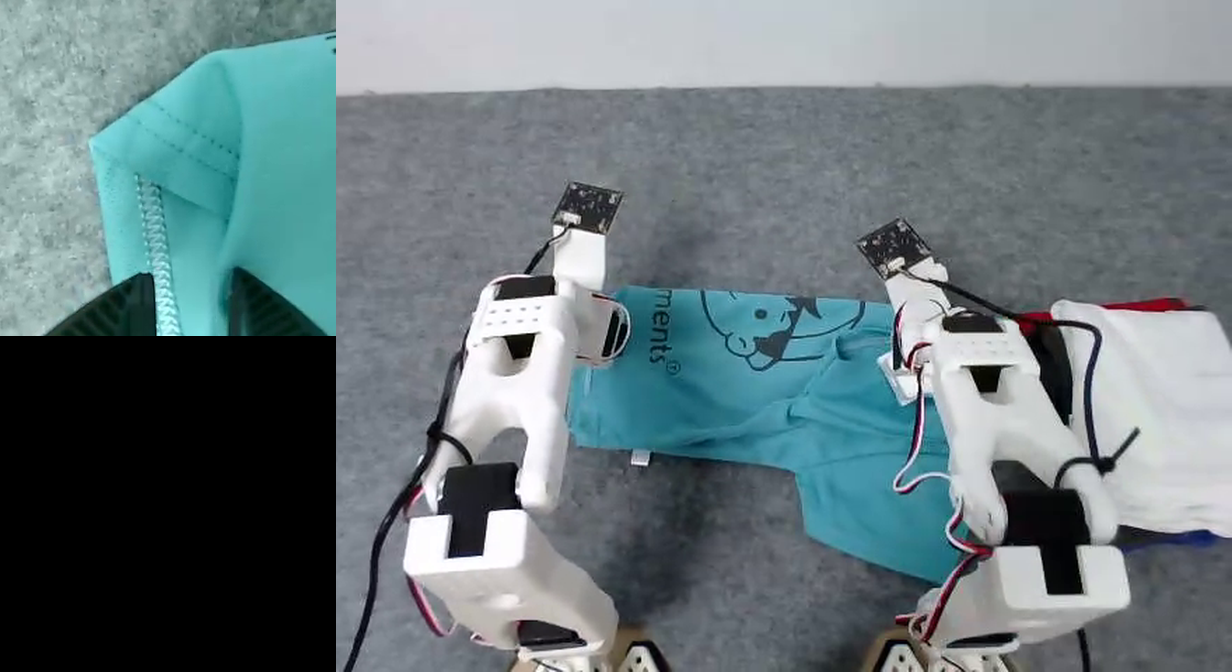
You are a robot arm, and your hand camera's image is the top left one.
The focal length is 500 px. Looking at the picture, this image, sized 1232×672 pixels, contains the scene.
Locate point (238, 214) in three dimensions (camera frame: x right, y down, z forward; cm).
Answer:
(1.8, 1.2, 12.5)

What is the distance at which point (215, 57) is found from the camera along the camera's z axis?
0.413 ft

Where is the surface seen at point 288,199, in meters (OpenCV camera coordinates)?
(0.030, 0.008, 0.124)

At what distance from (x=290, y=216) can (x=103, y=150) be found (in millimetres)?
54

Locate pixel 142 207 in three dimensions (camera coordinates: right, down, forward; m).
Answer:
(-0.007, 0.011, 0.135)

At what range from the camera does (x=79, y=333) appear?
102 millimetres

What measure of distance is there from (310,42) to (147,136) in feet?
0.154

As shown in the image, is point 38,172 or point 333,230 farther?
point 38,172

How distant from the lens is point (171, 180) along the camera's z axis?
0.133m

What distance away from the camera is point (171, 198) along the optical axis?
0.441 feet

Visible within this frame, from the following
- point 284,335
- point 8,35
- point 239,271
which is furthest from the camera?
point 8,35

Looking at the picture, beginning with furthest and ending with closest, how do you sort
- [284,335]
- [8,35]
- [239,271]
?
[8,35] > [239,271] > [284,335]

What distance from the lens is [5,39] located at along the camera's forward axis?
0.144 metres

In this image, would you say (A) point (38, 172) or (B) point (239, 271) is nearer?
(B) point (239, 271)

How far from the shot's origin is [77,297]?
14.6cm

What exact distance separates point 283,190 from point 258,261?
0.76 inches

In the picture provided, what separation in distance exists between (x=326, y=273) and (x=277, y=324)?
0.090 feet

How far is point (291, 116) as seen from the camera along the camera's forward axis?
0.402 feet

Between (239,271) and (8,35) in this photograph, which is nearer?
(239,271)

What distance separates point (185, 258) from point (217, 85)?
4.7 centimetres

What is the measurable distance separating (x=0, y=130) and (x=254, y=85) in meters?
0.073

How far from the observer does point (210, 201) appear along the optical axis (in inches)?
5.21

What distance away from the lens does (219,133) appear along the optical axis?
0.129 meters
